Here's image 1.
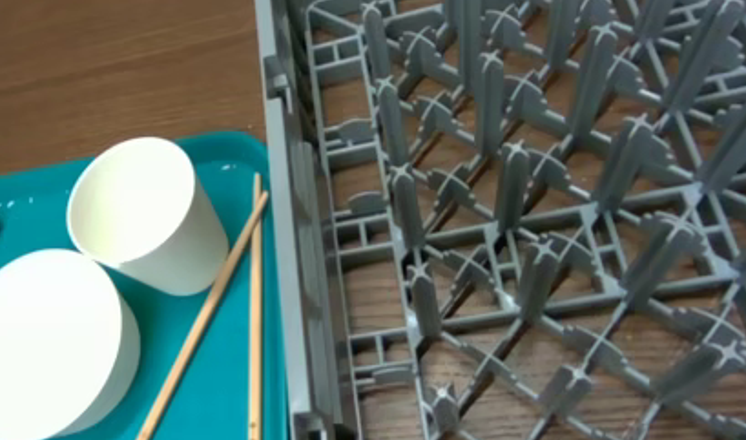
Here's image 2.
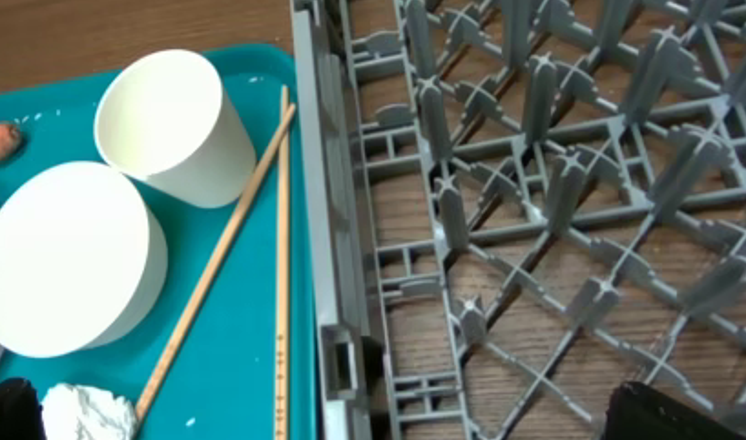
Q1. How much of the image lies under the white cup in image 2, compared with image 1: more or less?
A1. More

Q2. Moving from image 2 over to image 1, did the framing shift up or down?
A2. Up

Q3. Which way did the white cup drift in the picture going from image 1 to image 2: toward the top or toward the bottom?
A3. Toward the top

